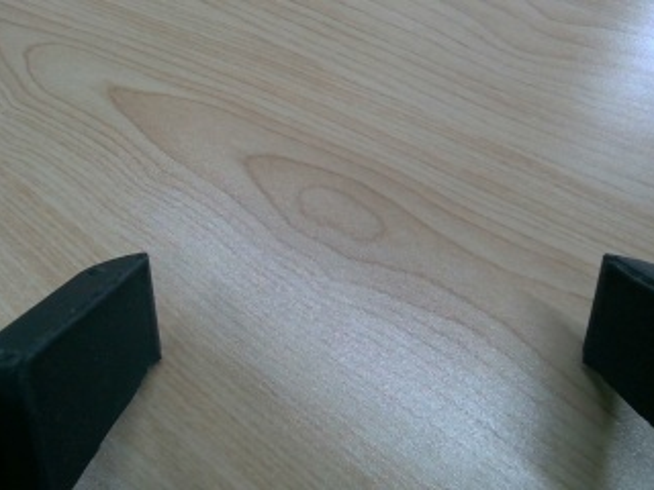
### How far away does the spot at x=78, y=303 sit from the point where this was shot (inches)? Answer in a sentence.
From the lens, the spot at x=78, y=303 is about 2.8 inches away.

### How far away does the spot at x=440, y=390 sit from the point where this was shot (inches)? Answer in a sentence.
From the lens, the spot at x=440, y=390 is about 4.5 inches away.

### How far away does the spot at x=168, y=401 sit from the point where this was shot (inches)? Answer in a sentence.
From the lens, the spot at x=168, y=401 is about 4.5 inches away.

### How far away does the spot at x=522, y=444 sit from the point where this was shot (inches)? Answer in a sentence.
From the lens, the spot at x=522, y=444 is about 4.2 inches away.

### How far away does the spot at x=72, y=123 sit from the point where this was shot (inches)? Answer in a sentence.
From the lens, the spot at x=72, y=123 is about 6.5 inches away.

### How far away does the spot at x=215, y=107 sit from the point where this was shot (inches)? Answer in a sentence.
From the lens, the spot at x=215, y=107 is about 6.7 inches away.

